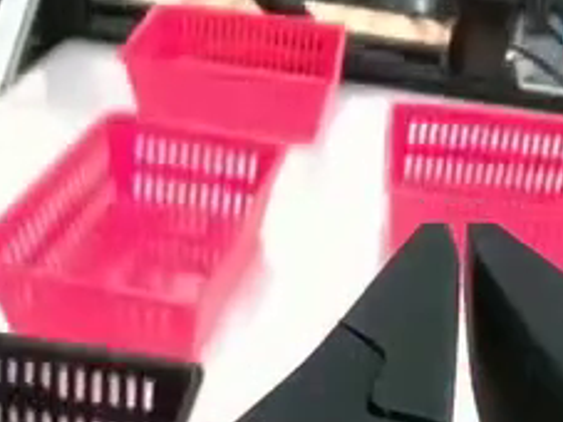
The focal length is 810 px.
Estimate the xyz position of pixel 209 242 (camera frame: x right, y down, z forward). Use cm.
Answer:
(-4.0, 1.7, 48.7)

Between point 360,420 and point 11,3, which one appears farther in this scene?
point 11,3

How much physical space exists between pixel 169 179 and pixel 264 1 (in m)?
0.23

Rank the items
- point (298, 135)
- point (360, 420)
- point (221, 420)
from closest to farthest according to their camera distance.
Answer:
point (360, 420)
point (221, 420)
point (298, 135)

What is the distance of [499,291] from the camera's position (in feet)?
0.27

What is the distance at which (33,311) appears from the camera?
0.39 metres

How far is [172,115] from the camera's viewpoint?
57.1cm

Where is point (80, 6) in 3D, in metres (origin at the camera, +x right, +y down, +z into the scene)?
(-0.168, -0.174, 0.703)

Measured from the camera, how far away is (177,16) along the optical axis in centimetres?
63.5

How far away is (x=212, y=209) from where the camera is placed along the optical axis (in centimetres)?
49.6

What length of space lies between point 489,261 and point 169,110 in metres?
0.49

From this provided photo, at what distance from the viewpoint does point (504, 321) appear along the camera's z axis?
80 mm

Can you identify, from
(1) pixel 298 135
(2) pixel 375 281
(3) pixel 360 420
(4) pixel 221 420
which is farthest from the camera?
(1) pixel 298 135

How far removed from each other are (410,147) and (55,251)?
0.743ft

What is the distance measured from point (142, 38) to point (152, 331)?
0.29 m

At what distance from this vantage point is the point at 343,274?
1.539ft

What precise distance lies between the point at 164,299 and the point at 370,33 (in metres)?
0.44

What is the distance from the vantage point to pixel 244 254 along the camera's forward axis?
43.5cm

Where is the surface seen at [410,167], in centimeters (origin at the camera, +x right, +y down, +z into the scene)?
(8.6, -2.9, 53.3)

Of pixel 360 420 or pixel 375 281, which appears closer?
pixel 360 420

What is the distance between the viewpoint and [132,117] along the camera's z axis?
0.49m

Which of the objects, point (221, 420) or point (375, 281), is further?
point (221, 420)

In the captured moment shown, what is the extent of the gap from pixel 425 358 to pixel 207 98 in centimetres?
50.2
